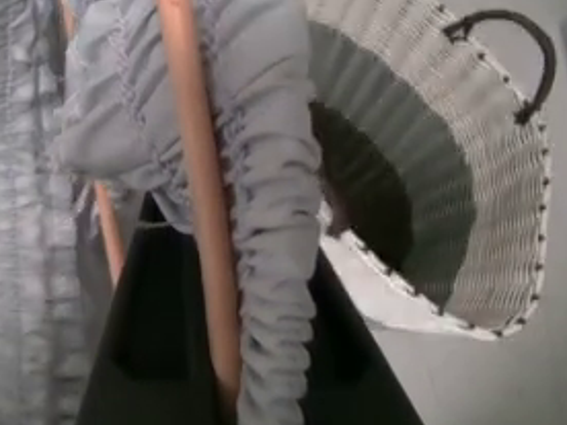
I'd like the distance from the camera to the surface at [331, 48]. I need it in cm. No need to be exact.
104
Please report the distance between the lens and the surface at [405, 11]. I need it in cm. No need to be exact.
92
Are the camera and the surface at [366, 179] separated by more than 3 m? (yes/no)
no
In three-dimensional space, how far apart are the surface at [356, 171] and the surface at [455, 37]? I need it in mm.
332
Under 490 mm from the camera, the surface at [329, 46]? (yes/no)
no
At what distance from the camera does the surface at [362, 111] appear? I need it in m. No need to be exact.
1.10
